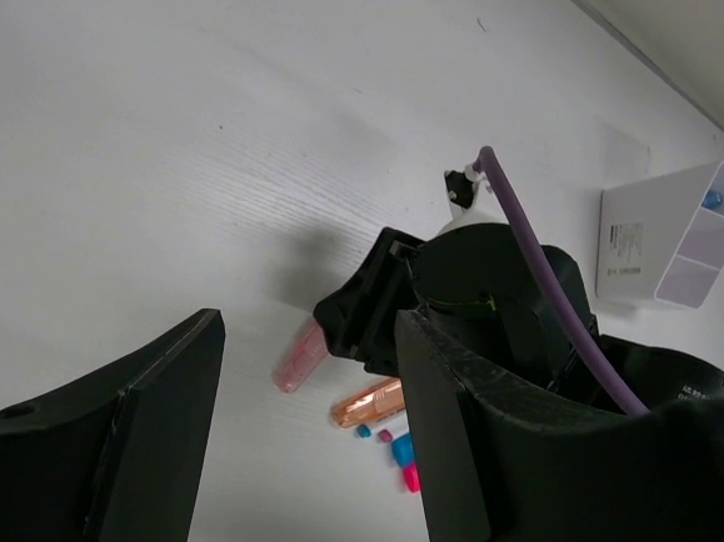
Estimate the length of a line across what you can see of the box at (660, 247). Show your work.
Actual size ~ 14.3 cm
Edge pixels: (660, 176), (660, 302)
Size in the image = 302 - 176 = 126 px
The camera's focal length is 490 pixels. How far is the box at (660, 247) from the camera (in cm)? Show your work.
Depth = focal length * actual size / size in the image = 490 * 14.3 / 126 = 55.6 cm
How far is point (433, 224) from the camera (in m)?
0.491
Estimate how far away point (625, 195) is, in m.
0.585
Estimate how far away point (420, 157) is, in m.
0.490
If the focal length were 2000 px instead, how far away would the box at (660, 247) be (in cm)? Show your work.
Depth = focal length * actual size / size in the image = 2000 * 14.3 / 126 = 227.0 cm
